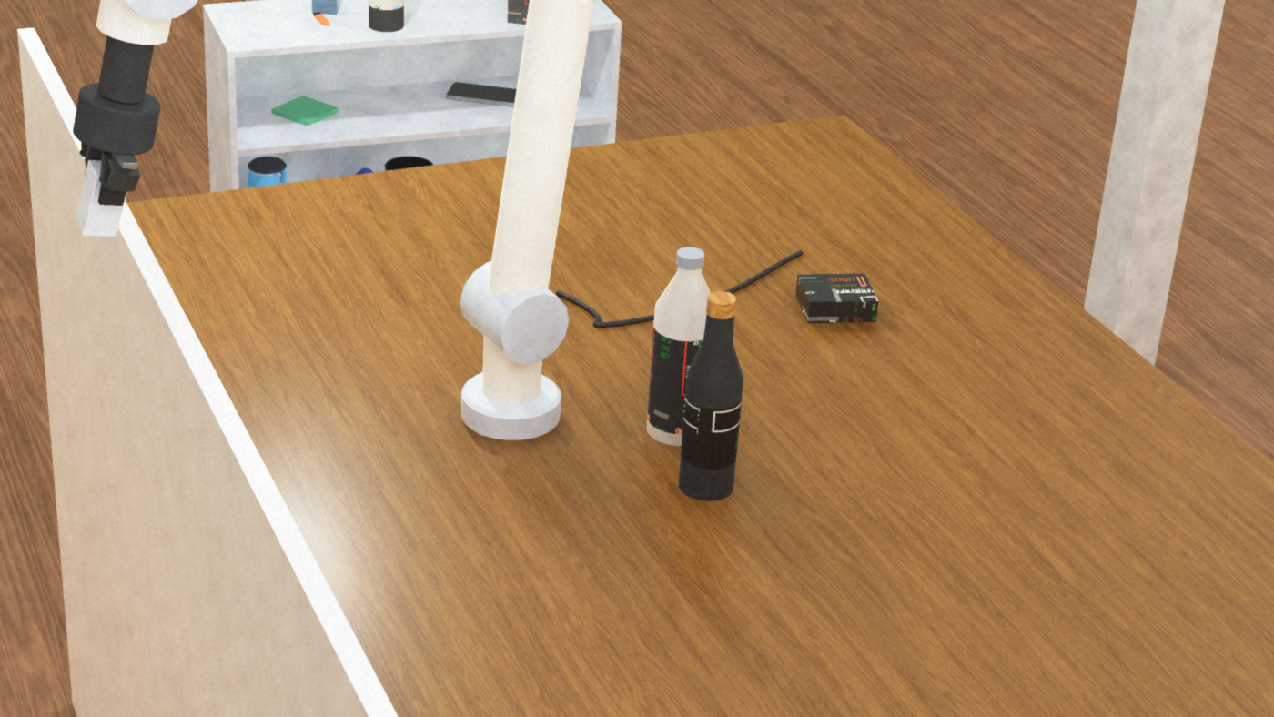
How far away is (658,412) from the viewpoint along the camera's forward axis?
2.509 meters

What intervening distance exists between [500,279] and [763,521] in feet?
1.268

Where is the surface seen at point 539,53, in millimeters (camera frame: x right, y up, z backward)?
(-101, 315, -2330)

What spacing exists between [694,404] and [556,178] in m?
0.281

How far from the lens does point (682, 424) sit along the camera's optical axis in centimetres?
250.5

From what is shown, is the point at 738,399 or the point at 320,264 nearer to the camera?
the point at 738,399

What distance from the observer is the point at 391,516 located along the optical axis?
2.362 meters

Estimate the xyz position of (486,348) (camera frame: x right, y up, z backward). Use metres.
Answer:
(-0.166, 0.012, -2.492)

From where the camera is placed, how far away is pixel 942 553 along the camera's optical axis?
7.741ft

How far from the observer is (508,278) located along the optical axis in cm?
243.7

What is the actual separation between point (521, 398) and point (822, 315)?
46.5 cm

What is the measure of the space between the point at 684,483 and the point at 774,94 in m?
3.235

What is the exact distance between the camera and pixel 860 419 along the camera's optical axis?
259.3 cm

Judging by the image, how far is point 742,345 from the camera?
8.963 ft

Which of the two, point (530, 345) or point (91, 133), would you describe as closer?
point (91, 133)

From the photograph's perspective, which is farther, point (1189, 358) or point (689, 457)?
point (1189, 358)

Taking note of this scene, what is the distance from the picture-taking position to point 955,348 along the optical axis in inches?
108.44

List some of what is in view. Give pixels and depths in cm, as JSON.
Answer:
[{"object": "box", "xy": [836, 297], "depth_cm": 278.8}]
